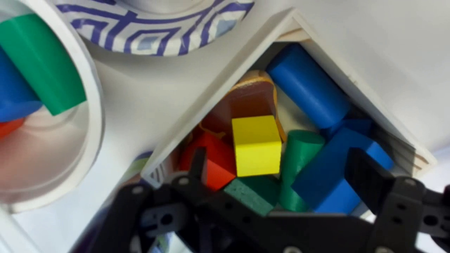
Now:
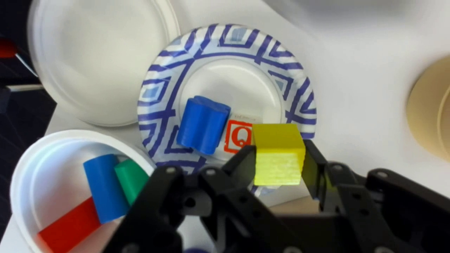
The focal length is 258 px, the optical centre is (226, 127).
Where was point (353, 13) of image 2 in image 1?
out of view
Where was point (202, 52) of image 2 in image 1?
out of view
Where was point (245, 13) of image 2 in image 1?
out of view
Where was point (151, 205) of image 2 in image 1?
on the gripper
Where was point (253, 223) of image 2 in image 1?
on the gripper
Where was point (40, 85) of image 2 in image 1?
out of view
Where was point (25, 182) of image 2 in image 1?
out of view
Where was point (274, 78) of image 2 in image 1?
out of view
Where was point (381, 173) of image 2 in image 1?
on the gripper
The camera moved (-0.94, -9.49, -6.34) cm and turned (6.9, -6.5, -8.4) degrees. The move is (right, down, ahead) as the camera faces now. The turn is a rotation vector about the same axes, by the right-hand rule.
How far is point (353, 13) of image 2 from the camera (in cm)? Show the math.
Same point in image 1: out of view, so can't triangulate
Depth ≈ 21.7 cm
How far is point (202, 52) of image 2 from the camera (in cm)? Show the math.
Same point in image 1: out of view, so can't triangulate
Depth ≈ 21.9 cm
